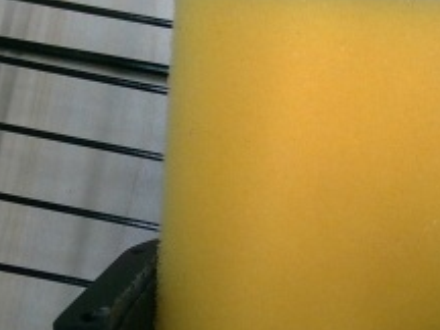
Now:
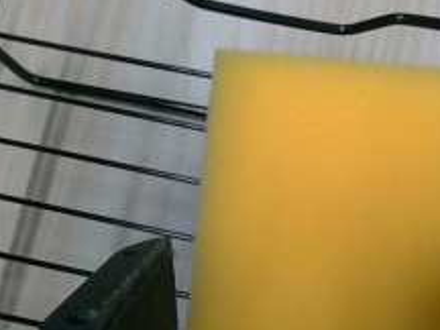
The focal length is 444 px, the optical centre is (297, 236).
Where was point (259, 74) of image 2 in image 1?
[237, 12]
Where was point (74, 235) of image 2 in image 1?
[27, 224]
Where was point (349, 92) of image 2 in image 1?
[356, 36]
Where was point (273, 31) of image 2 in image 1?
out of view
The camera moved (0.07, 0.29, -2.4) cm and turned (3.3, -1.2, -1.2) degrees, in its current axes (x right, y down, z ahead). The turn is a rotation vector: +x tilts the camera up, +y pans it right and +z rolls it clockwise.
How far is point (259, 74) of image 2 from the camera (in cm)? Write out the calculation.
In image 1: (237, 12)
Lens distortion: small
With the camera's turn undone = (237, 12) rotated by (-3.3, 1.2, 1.2) degrees = (252, 43)
Parallax in y = 43 - 74 = -31 px
Pixels from centre = 43 - 236 = -193 px
Depth = (focal length * move down - pixels from centre * move ahead) / parallax = (444 * 0.29 - (-193) * (-2.4)) / (-31) = (128.76 - 463.2) / (-31) = -334.44 / (-31) = 10.8 cm
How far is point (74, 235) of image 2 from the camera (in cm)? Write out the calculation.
In image 1: (27, 224)
Lens distortion: small
With the camera's turn undone = (27, 224) rotated by (-3.3, 1.2, 1.2) degrees = (40, 244)
Parallax in x = 40 - 74 = -34 px
Pixels from centre = 40 - 297 = -257 px
Depth = (focal length * move right - pixels from centre * move ahead) / parallax = (444 * 0.07 - (-257) * (-2.4)) / (-34) = (31.08 - 616.8) / (-34) = -585.72 / (-34) = 17.2 cm
